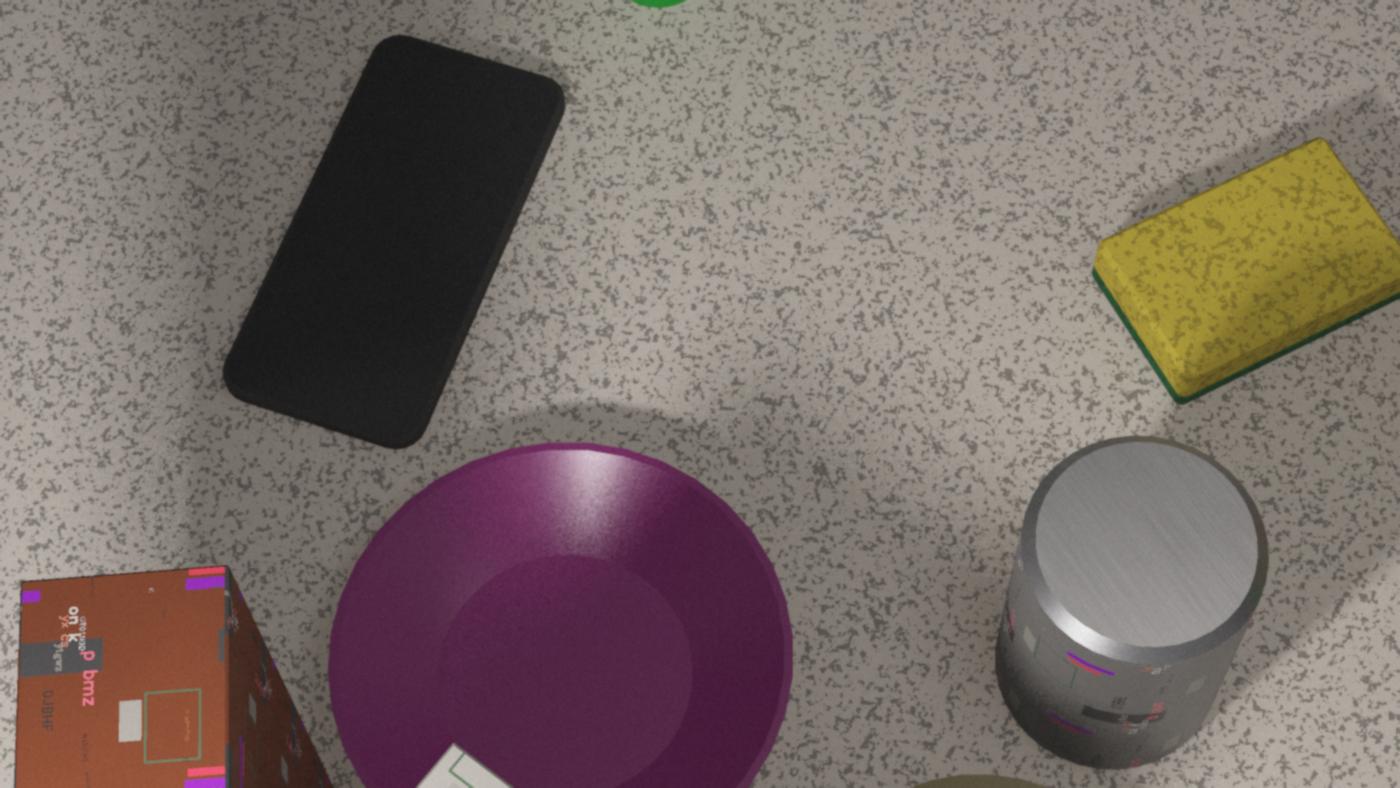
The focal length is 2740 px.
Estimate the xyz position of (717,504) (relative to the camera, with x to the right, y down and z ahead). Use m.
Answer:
(0.006, 0.037, 0.919)

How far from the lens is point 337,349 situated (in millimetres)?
963

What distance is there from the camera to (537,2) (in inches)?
40.69

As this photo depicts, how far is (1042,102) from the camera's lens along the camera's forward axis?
3.315 ft

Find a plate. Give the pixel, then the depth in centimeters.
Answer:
(563, 629), 92.1 centimeters

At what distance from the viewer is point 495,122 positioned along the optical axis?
1.002 metres

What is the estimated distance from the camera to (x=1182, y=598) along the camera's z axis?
809 millimetres

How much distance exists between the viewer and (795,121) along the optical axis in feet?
3.310

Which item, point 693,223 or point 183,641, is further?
point 693,223

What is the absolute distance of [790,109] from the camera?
1.011 meters

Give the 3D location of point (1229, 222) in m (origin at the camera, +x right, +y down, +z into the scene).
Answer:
(0.186, -0.060, 0.960)

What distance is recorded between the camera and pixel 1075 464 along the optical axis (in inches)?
32.59

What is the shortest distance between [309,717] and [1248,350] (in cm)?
34.3

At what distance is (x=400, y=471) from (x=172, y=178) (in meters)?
0.148

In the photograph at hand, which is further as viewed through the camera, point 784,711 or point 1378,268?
point 1378,268

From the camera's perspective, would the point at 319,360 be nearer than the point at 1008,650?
No

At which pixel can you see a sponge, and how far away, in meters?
[1249, 270], 0.952 meters

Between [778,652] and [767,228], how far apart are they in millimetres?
172

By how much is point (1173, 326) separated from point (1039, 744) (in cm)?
15.4
